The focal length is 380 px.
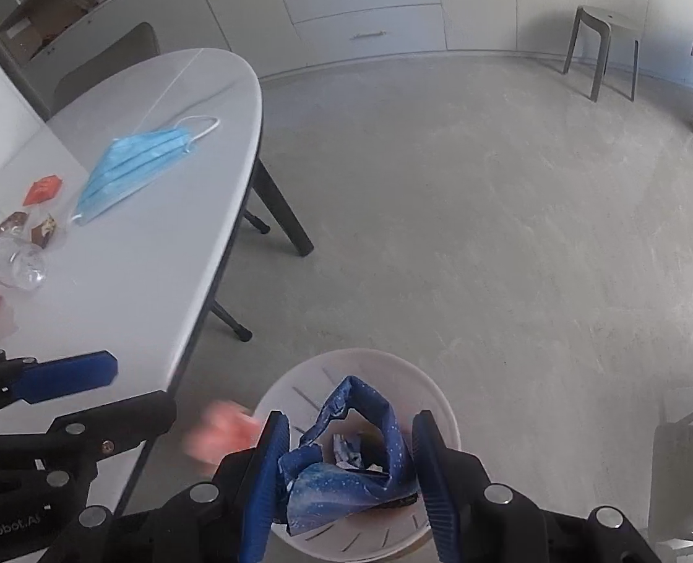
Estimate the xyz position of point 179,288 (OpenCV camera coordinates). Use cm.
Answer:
(-12.9, 0.3, 27.5)

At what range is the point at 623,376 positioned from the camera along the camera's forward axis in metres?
0.811

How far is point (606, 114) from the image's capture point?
4.509 ft

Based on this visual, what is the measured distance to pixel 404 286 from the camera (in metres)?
1.106

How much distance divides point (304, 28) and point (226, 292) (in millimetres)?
1549

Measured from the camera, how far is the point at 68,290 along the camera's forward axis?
1.056 feet

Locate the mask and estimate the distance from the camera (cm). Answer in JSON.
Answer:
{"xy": [138, 164], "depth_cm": 36.7}

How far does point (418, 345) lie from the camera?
3.273 ft

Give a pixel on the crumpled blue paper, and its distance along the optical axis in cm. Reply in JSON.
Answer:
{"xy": [343, 476], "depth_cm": 9.3}

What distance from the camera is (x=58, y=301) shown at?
1.045 ft

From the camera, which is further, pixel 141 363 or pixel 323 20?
pixel 323 20

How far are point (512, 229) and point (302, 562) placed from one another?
1135 mm

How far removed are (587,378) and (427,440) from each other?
986 mm

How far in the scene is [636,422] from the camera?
736 mm

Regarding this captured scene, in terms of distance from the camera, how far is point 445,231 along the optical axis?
3.886 ft

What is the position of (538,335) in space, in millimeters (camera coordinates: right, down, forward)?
(518, 135, 934)

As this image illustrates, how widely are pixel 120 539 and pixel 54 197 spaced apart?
2.004ft

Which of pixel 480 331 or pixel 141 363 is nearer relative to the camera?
pixel 141 363

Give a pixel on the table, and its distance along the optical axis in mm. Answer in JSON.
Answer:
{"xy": [151, 265], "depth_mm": 299}

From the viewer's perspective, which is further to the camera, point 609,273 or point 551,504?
point 609,273

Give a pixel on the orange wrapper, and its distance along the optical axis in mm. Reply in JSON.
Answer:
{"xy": [43, 189], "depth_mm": 460}

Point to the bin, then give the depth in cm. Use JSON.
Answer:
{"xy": [445, 409], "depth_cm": 39.7}

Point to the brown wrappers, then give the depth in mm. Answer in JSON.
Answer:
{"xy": [39, 233], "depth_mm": 381}
